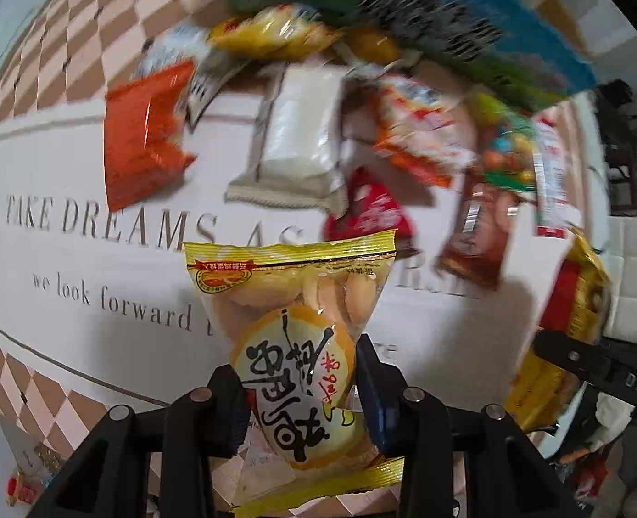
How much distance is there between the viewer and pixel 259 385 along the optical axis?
0.089 metres

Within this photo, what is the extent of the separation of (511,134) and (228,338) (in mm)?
281

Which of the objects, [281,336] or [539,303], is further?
[539,303]

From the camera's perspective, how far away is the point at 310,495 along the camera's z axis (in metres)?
0.080

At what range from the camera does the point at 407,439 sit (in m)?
0.065

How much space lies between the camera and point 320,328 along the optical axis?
9.6cm

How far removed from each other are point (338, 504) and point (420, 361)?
159 millimetres

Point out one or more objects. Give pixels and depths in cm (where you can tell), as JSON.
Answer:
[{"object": "lettered white tablecloth", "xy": [73, 240], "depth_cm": 16.1}, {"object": "brown pouch", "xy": [482, 231], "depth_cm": 20.6}, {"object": "clear yellow biscuit packet", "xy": [293, 304]}, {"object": "white pack", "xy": [298, 139], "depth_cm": 17.7}, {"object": "red triangular pack", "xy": [367, 212]}, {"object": "orange bag", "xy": [142, 139]}]

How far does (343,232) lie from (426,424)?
0.141 metres

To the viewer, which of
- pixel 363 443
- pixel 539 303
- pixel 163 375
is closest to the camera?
pixel 363 443

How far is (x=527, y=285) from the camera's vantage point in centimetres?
21.6

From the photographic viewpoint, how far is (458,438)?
2.52 inches

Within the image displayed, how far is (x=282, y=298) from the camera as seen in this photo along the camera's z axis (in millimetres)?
98

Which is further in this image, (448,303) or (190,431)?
(448,303)

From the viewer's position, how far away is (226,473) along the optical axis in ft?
0.573

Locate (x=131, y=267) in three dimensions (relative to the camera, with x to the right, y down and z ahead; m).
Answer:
(-0.134, 0.005, 0.172)

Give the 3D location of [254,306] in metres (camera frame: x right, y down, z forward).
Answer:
(-0.022, 0.017, 0.097)

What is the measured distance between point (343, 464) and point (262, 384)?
4.4 cm
